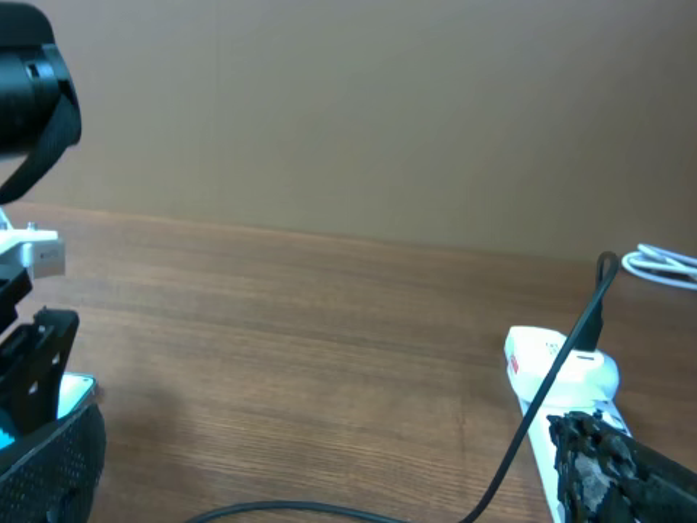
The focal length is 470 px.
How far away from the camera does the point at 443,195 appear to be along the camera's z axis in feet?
1.975

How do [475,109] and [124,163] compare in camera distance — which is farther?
[124,163]

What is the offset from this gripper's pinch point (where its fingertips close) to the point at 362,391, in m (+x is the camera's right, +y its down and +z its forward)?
(0.014, 0.068, 0.277)

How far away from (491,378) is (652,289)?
30.4 centimetres

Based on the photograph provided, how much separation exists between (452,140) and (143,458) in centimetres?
46.3

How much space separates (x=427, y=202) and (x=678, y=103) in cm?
29.4

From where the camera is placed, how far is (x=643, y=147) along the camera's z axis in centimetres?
55.4

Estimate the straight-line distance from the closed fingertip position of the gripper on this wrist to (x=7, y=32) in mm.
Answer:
231

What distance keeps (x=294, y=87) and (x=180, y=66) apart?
14.0 cm

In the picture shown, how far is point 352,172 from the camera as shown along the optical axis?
598 mm

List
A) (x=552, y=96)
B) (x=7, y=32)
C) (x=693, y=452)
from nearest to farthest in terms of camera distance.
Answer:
(x=7, y=32) → (x=693, y=452) → (x=552, y=96)

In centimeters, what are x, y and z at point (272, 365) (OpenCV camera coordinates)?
(-6.3, 8.6, 38.9)

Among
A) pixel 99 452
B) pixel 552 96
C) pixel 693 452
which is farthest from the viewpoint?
pixel 552 96

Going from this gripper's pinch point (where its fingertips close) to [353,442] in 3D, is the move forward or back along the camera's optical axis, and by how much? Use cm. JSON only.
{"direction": "forward", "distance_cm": 23.0}

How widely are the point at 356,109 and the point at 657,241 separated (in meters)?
0.414

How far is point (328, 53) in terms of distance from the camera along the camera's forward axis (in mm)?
538

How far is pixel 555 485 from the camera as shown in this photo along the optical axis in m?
0.294

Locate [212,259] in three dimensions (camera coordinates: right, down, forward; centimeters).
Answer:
(-15.9, -0.3, 54.6)

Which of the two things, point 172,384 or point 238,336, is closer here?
point 172,384

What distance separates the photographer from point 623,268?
23.95 inches

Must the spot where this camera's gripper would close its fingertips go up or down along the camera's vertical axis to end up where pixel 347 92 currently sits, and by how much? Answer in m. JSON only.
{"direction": "up", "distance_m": 0.235}

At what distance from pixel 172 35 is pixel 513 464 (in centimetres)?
56.0

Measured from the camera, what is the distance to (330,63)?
0.543 meters

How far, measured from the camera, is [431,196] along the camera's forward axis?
23.78 inches

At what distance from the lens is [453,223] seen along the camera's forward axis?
61.8 cm

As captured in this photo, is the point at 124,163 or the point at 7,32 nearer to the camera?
the point at 7,32

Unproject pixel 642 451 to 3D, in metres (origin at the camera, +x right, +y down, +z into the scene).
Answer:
(0.046, 0.030, 0.075)
